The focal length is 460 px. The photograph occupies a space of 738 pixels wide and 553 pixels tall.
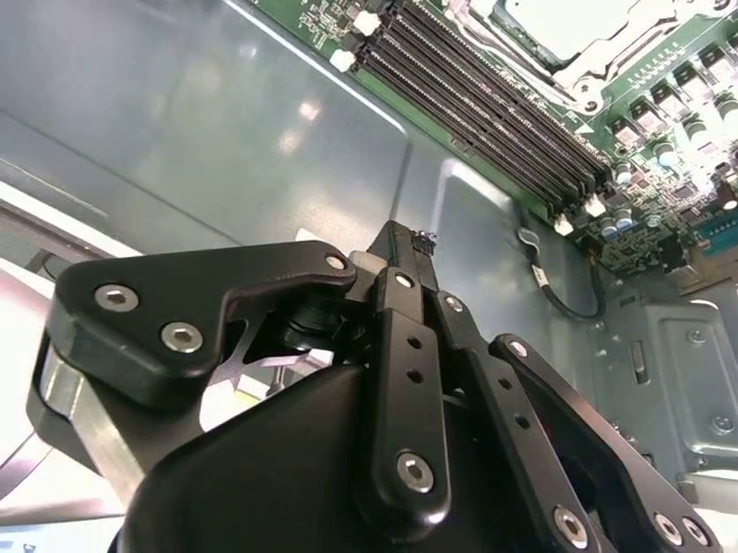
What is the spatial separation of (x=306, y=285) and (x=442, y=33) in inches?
6.05

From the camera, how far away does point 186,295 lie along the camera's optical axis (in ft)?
0.264

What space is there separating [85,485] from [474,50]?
0.941 ft

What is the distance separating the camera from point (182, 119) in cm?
15.9

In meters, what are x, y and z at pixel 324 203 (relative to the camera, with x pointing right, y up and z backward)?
(-0.017, 0.028, -0.182)

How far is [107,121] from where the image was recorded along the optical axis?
0.141 m

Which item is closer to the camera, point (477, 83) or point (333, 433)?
point (333, 433)

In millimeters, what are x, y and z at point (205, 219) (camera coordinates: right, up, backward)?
(-52, 18, -147)

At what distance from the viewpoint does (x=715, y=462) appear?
0.185 metres

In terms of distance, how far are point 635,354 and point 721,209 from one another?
92 mm

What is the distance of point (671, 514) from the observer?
0.262 feet

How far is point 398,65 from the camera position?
21.4 cm

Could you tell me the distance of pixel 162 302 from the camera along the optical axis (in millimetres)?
77

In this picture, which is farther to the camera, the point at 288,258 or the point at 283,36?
the point at 283,36

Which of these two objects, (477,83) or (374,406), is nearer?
(374,406)

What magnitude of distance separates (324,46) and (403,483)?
21.0 cm

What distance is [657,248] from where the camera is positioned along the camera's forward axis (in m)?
0.267

